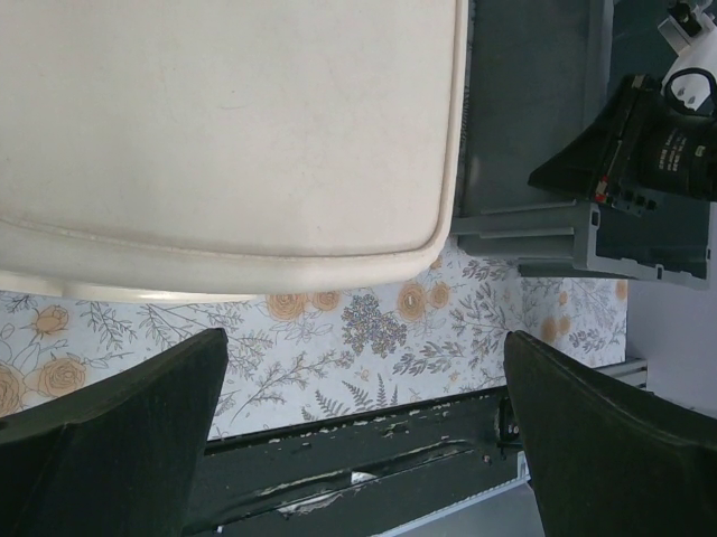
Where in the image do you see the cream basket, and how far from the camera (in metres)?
[187, 123], 0.184 metres

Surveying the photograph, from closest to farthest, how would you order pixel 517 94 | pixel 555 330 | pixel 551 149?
pixel 551 149, pixel 517 94, pixel 555 330

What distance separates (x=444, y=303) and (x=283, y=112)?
0.371 m

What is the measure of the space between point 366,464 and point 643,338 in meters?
0.633

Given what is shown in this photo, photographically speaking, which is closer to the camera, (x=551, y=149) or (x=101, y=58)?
(x=101, y=58)

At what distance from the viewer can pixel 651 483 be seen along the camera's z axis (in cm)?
6.9

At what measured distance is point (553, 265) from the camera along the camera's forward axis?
1.610 feet

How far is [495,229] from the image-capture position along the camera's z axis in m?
0.487

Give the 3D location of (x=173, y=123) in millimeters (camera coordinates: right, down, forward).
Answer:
(-69, -54, 181)

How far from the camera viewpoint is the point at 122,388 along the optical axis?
0.311ft

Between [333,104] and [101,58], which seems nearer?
[101,58]

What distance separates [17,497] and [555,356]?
103 mm

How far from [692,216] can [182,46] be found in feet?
1.841

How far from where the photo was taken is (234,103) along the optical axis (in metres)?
0.195

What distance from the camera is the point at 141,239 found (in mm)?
175

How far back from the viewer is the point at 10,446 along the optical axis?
6.2 centimetres

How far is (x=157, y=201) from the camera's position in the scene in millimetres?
178

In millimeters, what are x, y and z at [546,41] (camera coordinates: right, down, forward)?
(176, -212, 444)
